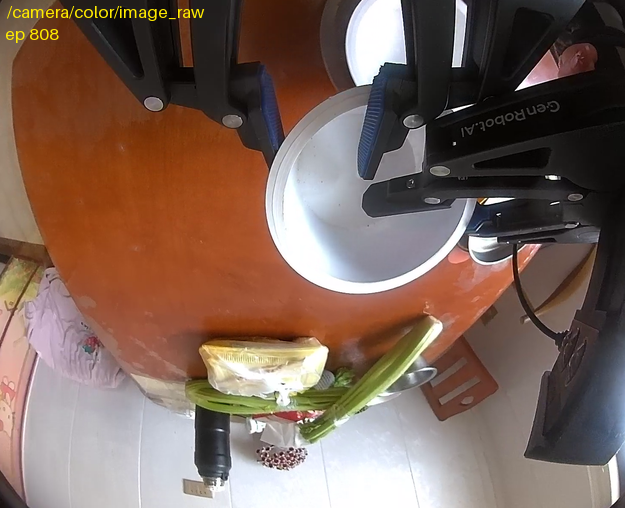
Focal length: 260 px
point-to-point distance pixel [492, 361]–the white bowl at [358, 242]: 137.4 cm
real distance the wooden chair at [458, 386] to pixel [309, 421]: 85.4 cm
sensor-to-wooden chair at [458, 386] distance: 97.1 cm
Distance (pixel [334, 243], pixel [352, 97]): 8.7 cm
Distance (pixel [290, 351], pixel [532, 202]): 37.5 cm
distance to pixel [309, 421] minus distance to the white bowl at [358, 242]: 34.7 cm
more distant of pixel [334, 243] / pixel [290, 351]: pixel [290, 351]
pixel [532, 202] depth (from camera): 10.0 cm
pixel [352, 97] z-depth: 8.8 cm
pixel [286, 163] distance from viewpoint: 9.9 cm
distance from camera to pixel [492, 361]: 104.1 cm
